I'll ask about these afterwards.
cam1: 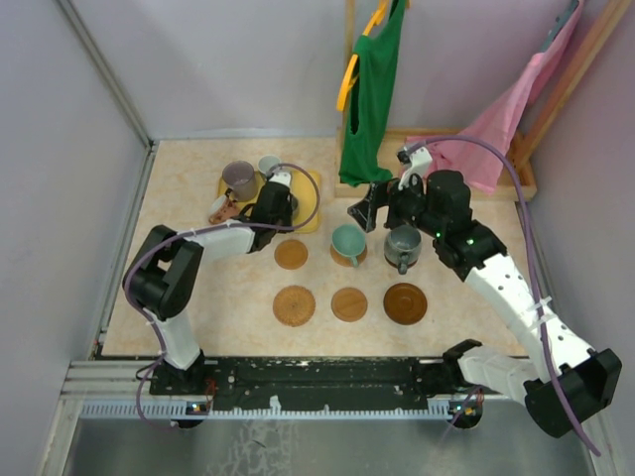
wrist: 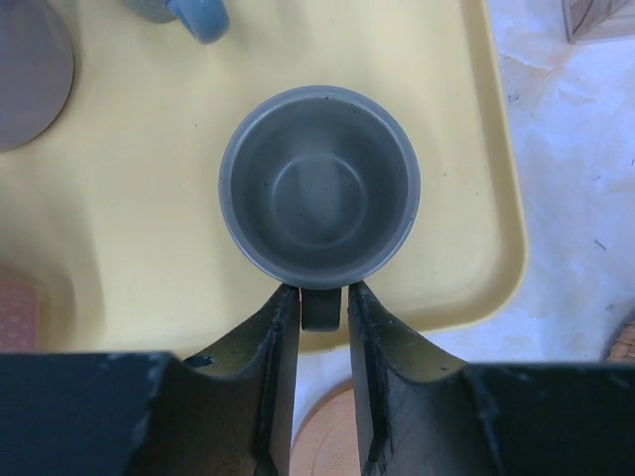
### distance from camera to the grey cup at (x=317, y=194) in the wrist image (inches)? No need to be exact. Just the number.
6

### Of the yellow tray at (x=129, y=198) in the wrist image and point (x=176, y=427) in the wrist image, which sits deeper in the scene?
yellow tray at (x=129, y=198) in the wrist image

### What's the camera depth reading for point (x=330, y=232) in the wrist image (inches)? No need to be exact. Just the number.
6

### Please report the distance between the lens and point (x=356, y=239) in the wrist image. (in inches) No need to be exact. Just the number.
6

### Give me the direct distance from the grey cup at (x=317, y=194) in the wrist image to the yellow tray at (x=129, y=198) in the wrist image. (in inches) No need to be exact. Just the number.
4

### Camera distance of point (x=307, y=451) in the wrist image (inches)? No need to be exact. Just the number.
7

